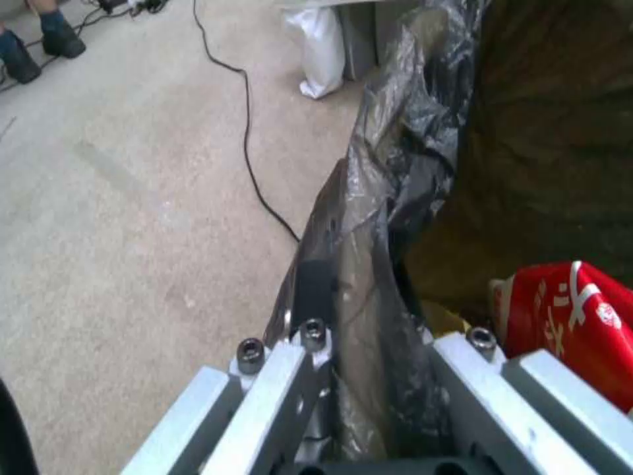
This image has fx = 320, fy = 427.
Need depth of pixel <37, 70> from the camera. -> Approximately 52.0in
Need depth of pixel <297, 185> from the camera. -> Approximately 30.5in
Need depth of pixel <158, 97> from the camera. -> Approximately 43.0in
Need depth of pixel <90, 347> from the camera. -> Approximately 25.0in
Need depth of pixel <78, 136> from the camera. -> Approximately 41.1in
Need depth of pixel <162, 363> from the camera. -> Approximately 23.4in
